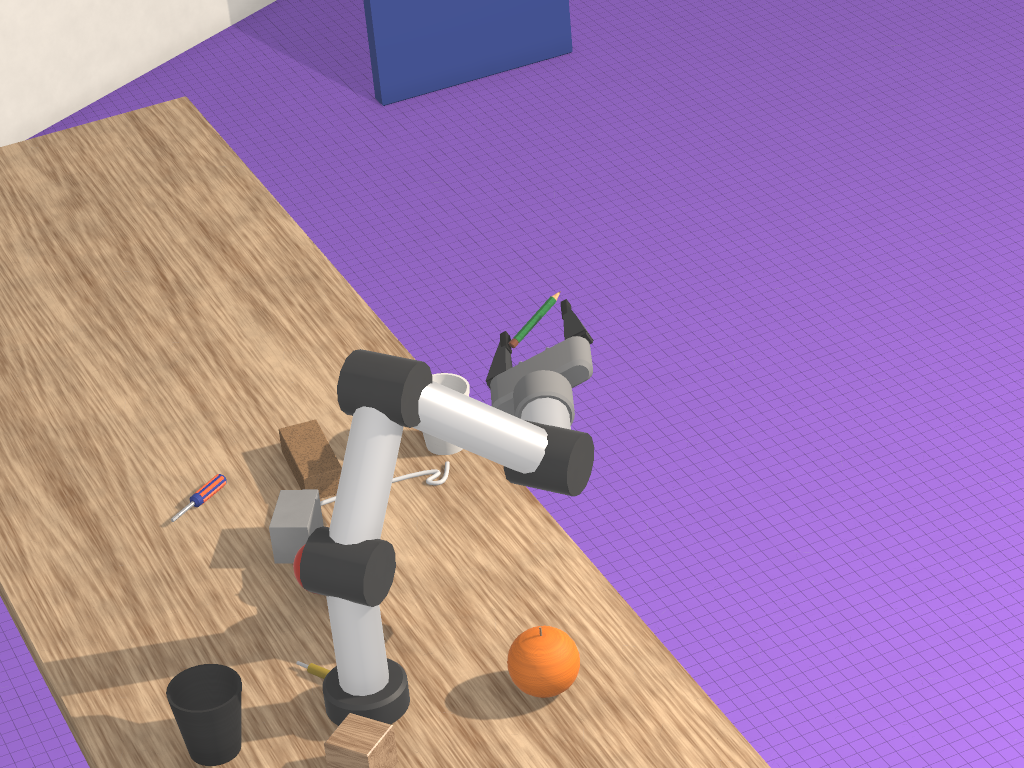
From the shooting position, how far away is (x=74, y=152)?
12.536 ft

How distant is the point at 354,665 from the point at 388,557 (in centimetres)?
12.4

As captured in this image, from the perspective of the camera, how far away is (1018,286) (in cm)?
488.0

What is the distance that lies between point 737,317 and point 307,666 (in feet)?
7.33

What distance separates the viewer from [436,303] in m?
5.00

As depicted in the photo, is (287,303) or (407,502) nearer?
(407,502)

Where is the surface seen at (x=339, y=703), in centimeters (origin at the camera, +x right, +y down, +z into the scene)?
(-17.5, 32.4, 267.2)

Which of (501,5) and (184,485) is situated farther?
(501,5)

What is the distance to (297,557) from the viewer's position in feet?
9.40

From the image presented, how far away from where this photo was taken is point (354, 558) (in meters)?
2.58

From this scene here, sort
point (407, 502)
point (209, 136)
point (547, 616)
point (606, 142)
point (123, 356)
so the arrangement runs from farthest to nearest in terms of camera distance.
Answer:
point (606, 142)
point (209, 136)
point (123, 356)
point (407, 502)
point (547, 616)

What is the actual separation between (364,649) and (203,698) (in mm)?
177

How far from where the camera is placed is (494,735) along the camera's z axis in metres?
2.66

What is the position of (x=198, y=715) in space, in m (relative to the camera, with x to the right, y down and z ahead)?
(-0.310, 0.328, 2.608)

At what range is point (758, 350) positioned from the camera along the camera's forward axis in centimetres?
476.9

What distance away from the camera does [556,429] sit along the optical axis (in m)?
2.71

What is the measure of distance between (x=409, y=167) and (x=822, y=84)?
2.986 ft
